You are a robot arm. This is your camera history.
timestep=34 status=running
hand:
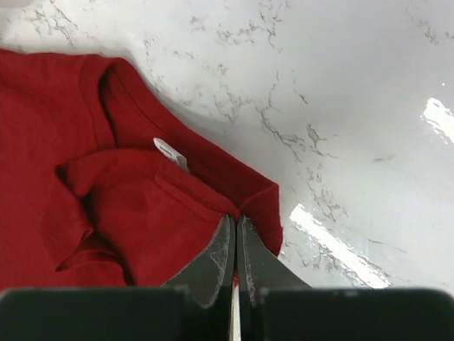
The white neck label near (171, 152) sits 0.224 meters from the camera.
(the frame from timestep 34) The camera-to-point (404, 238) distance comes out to 0.187 meters.
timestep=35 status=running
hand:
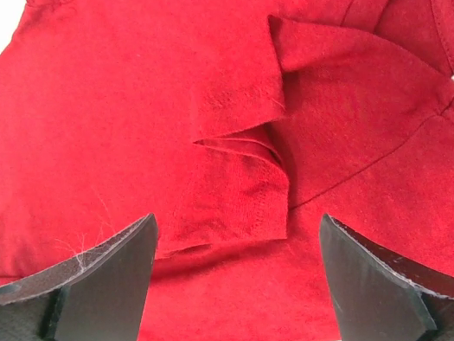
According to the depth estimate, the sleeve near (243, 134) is 0.208 meters from the camera.
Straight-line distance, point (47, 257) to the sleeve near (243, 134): 0.275 meters.
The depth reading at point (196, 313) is 0.272 meters.
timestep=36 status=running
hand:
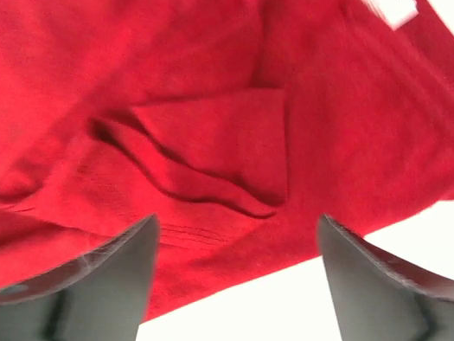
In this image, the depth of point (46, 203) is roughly 0.189 meters.
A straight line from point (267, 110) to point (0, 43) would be 0.151 meters long.
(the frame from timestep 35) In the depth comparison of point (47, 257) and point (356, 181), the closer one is point (356, 181).
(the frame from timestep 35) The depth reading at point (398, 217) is 0.187 meters.
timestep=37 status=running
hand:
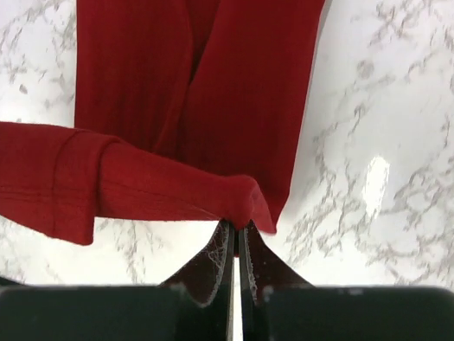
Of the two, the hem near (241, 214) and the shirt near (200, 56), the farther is the shirt.
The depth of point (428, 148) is 0.246 meters.
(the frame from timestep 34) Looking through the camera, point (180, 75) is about 0.226 meters away.
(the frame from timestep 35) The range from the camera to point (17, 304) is 0.061 meters.
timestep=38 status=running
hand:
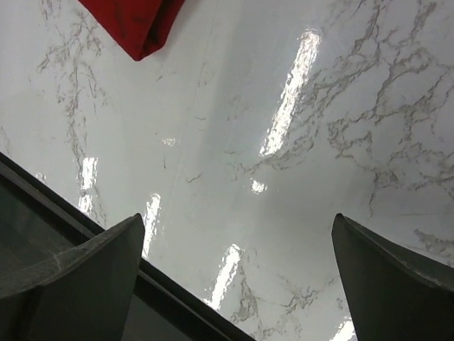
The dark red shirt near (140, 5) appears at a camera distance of 0.171 meters.
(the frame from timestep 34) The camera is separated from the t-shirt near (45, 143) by 0.289 meters.
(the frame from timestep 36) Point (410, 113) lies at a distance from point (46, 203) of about 0.199 meters.
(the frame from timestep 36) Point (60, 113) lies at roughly 0.194 meters from the camera.
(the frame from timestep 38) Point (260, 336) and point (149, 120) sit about 0.148 meters from each other.
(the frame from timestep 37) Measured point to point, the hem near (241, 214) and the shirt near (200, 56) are 0.176 meters apart.
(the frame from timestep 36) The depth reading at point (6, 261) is 0.205 meters.
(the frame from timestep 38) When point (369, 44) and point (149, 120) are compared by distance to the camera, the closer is point (369, 44).
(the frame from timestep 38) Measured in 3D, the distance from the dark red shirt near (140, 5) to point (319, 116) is 0.105 meters.
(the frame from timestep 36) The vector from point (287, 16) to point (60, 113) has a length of 0.134 meters.
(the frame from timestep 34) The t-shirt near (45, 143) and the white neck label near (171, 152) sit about 0.133 meters from each other.
